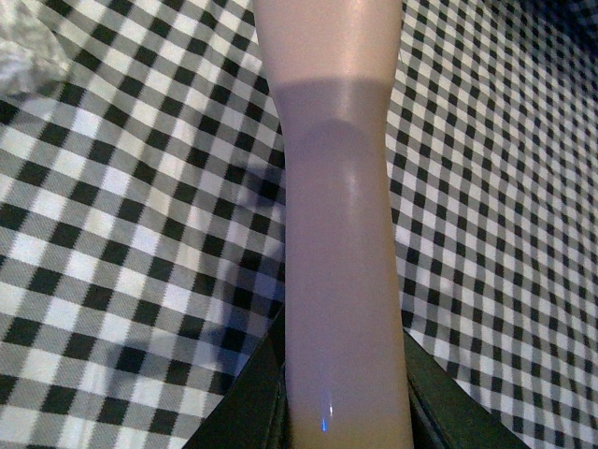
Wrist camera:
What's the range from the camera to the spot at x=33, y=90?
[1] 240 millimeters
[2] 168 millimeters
2
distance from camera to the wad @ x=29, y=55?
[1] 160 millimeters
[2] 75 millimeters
1
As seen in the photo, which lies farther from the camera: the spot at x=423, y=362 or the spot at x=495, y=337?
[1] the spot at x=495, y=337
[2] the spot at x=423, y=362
1
